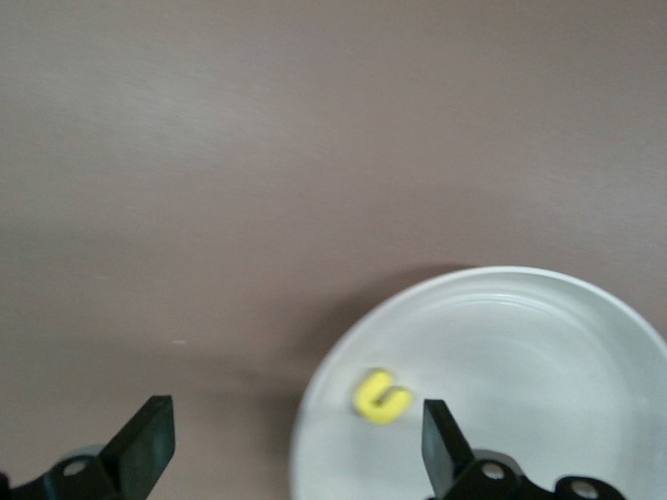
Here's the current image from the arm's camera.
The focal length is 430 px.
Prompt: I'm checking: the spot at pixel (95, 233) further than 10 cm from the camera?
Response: Yes

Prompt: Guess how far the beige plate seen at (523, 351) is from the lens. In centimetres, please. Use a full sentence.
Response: As far as I can tell, the beige plate seen at (523, 351) is 22 cm from the camera.

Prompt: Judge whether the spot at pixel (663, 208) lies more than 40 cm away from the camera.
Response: No

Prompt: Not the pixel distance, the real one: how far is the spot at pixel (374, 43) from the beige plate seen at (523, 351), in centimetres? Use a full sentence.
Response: The spot at pixel (374, 43) and the beige plate seen at (523, 351) are 18 cm apart.

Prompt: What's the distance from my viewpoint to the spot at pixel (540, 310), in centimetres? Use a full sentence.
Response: The spot at pixel (540, 310) is at a depth of 22 cm.

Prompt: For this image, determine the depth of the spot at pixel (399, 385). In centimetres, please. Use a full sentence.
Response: The z-distance from the camera to the spot at pixel (399, 385) is 22 cm.

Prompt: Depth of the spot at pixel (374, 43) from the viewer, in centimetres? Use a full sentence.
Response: The camera sees the spot at pixel (374, 43) at a depth of 22 cm.

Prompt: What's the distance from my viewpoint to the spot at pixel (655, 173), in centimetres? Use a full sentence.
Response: The spot at pixel (655, 173) is at a depth of 22 cm.

